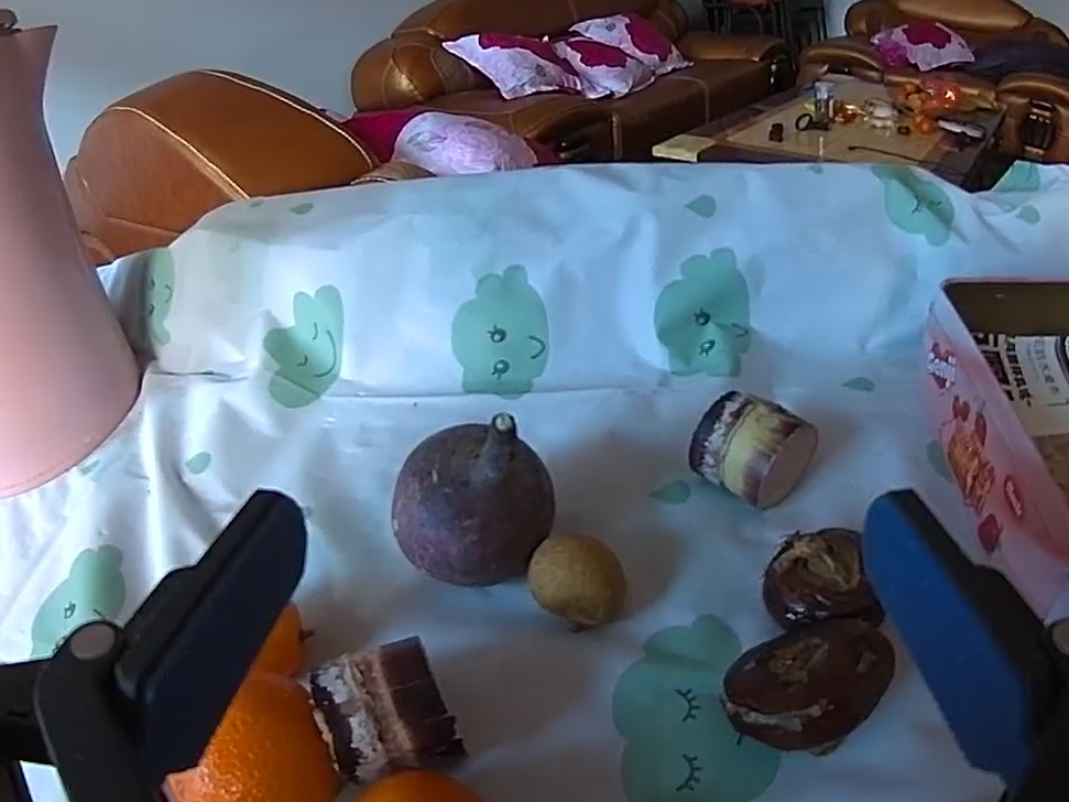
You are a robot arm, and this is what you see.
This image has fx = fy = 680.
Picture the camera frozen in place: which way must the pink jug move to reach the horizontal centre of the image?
right
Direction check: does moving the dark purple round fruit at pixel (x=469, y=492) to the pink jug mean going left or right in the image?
left
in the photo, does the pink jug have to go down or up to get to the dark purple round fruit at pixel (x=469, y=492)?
down
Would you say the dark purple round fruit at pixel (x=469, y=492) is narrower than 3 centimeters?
No.
